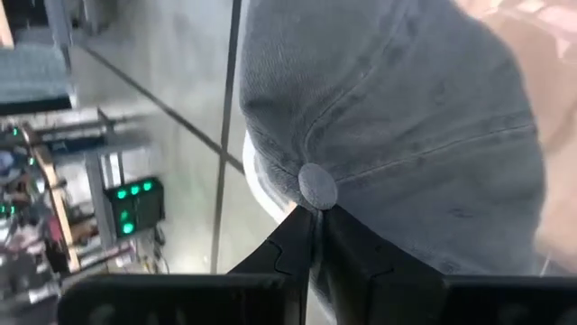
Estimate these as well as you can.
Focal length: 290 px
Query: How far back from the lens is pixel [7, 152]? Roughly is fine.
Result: about 241 centimeters
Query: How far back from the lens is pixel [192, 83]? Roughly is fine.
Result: about 199 centimeters
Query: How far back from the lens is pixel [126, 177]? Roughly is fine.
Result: about 292 centimeters
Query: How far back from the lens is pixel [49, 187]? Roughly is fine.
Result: about 222 centimeters
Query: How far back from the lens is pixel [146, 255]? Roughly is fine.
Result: about 321 centimeters
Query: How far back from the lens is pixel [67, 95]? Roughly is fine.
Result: about 368 centimeters
